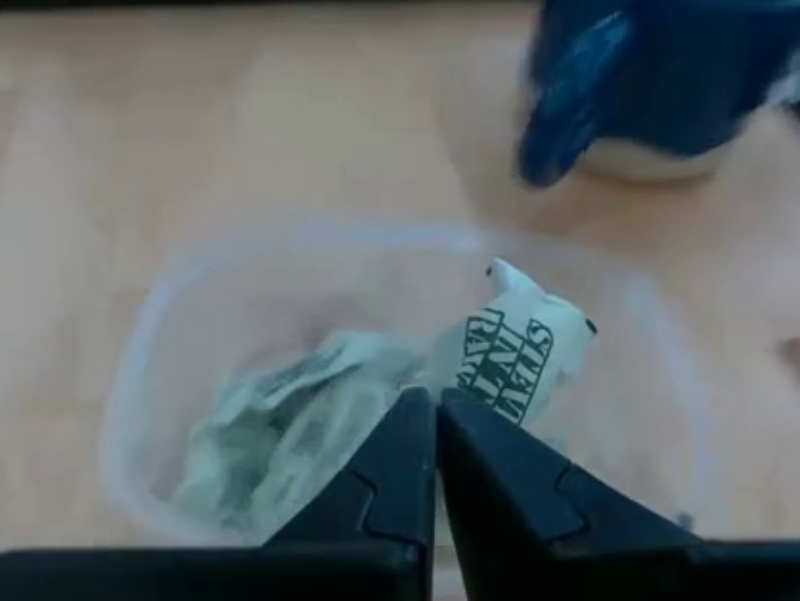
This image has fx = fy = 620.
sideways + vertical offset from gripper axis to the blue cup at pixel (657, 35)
right: 3.2 in, up: 2.7 in
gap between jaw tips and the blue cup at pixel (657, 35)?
6.4 in
